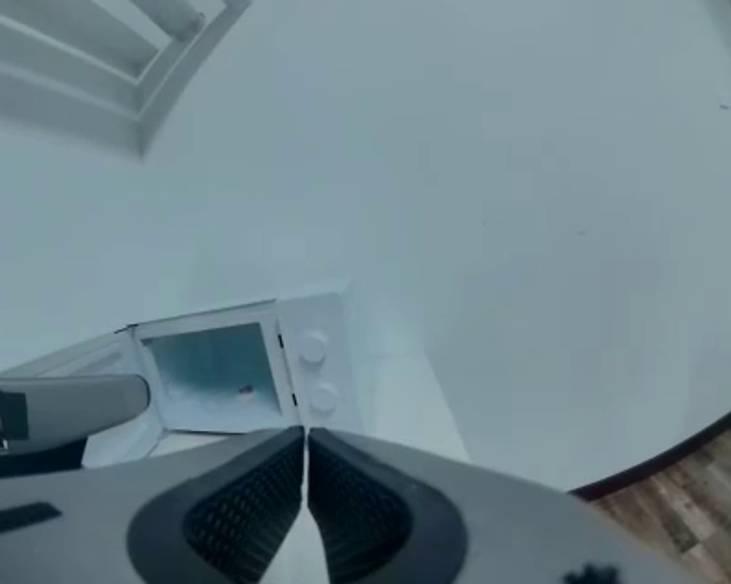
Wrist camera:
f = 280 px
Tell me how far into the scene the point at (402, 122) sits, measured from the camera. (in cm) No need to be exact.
68 cm.
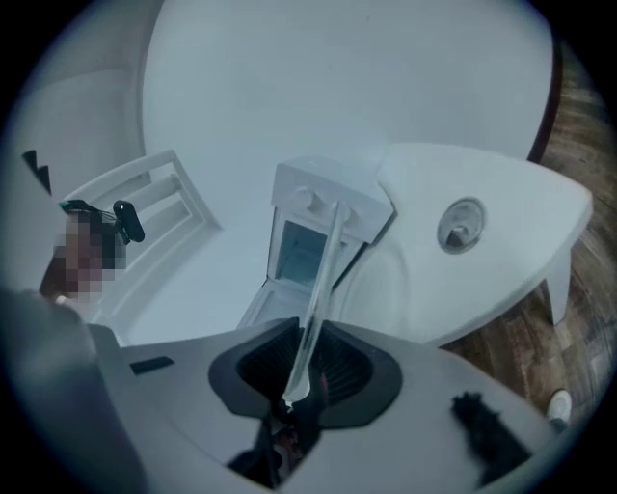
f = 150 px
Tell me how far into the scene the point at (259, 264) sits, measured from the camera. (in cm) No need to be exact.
88 cm.
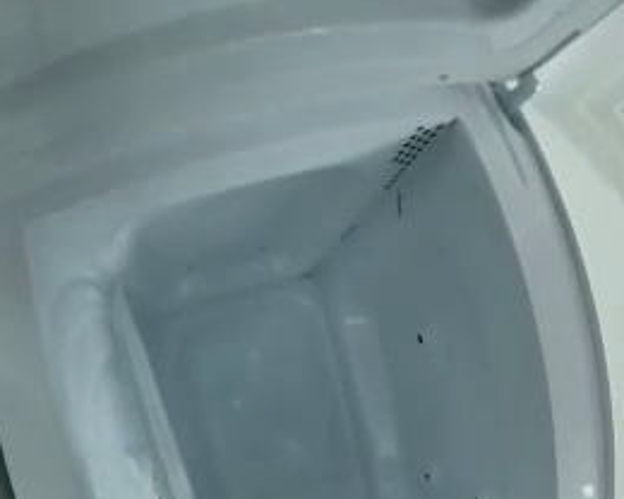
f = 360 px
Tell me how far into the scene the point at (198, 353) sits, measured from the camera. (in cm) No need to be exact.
33 cm.
